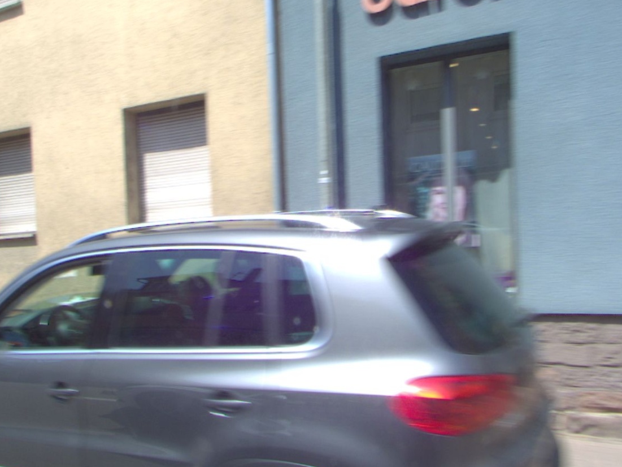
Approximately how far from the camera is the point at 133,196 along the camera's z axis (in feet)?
19.9

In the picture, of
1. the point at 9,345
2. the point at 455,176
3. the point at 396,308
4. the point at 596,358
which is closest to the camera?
the point at 396,308

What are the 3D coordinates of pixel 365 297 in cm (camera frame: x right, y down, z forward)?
(20, 23, 207)

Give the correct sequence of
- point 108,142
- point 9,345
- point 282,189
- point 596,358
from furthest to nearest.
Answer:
point 108,142 > point 282,189 > point 596,358 > point 9,345

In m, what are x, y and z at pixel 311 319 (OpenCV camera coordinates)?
(0.00, 0.32, 2.14)

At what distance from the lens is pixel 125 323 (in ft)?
8.36

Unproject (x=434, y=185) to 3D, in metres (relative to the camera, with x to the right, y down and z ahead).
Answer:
(1.14, -0.42, 5.26)

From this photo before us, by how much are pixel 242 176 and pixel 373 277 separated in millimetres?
3538

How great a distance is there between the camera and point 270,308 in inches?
86.8

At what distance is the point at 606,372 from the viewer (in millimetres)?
4240

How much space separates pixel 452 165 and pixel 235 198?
205 centimetres

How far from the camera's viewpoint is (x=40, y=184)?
6.51 m

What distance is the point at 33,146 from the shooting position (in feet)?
22.7

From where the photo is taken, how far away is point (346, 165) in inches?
197

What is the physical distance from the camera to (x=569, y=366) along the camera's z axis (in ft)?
14.2

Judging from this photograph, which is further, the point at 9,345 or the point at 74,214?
the point at 74,214

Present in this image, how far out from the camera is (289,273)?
228cm

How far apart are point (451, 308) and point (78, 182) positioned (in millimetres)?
5372

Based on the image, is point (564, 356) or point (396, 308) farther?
point (564, 356)

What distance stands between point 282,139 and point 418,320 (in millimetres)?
3554

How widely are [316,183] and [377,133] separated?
2.26 feet

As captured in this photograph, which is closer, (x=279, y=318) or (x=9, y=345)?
(x=279, y=318)

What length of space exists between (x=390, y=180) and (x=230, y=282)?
121 inches
